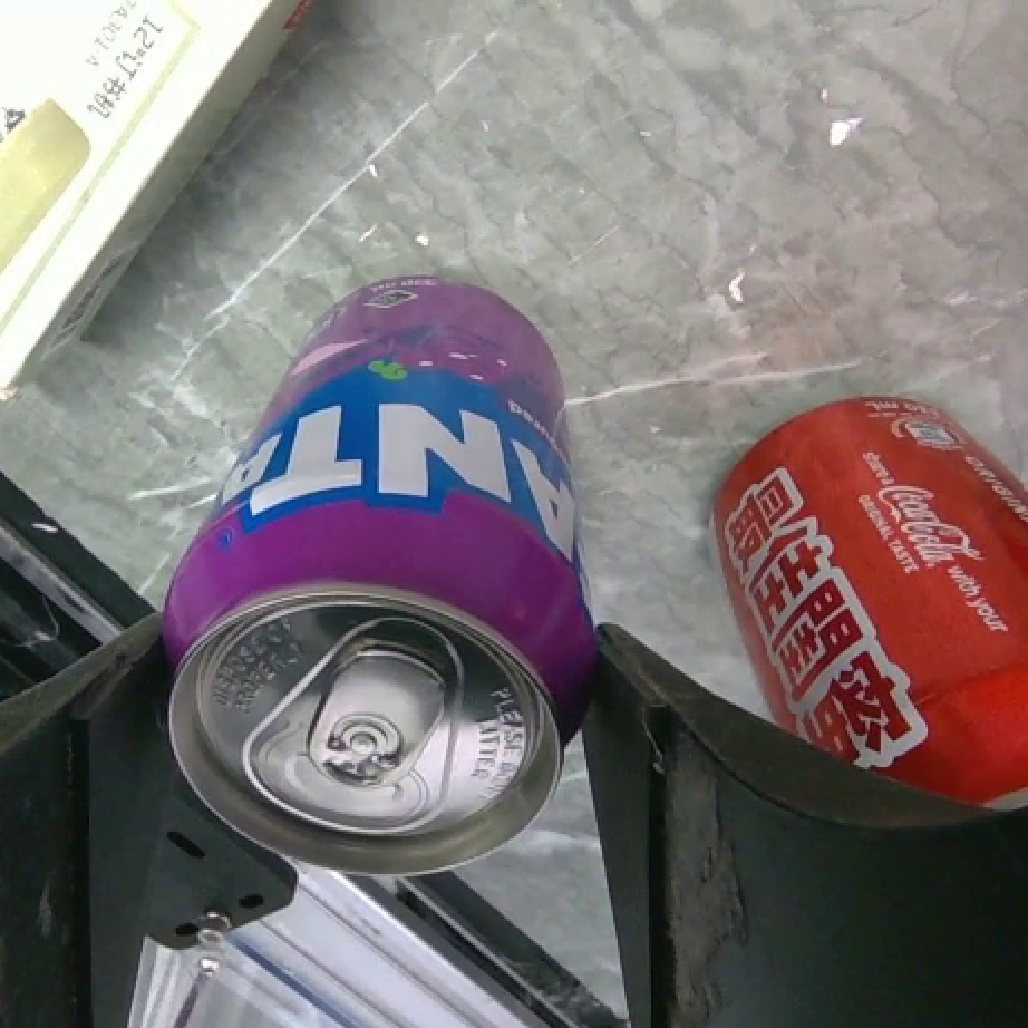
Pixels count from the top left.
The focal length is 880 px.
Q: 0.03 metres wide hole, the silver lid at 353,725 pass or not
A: No.
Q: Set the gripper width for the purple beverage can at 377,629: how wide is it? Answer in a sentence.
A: The estimated width of the purple beverage can at 377,629 is 0.059 metres.
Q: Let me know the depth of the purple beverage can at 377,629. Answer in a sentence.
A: From where the picture was taken, the purple beverage can at 377,629 is about 0.112 metres away.
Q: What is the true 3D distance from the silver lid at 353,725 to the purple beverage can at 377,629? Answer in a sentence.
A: The vector from the silver lid at 353,725 to the purple beverage can at 377,629 has a length of 0.017 metres.
